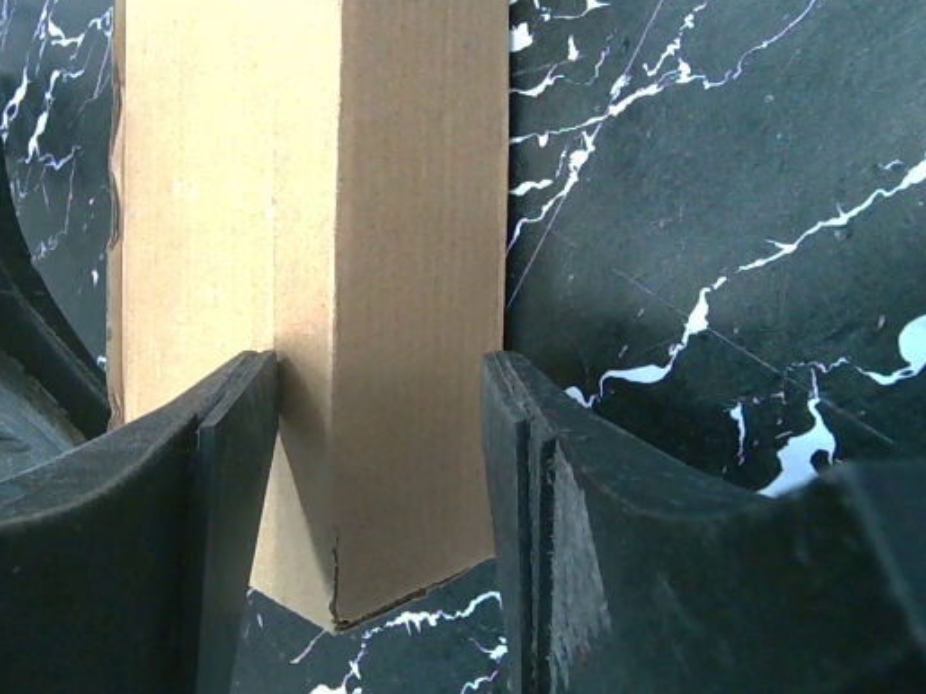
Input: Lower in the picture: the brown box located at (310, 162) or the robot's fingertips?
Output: The robot's fingertips are lower in the picture.
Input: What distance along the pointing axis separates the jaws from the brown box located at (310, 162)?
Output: Projected onto the approach axis, the distance from the fingertips to the brown box located at (310, 162) comes to 2.5 centimeters.
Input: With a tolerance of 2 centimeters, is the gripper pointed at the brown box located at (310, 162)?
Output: no
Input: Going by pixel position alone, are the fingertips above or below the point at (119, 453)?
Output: The fingertips appear above the point at (119, 453) in the picture.
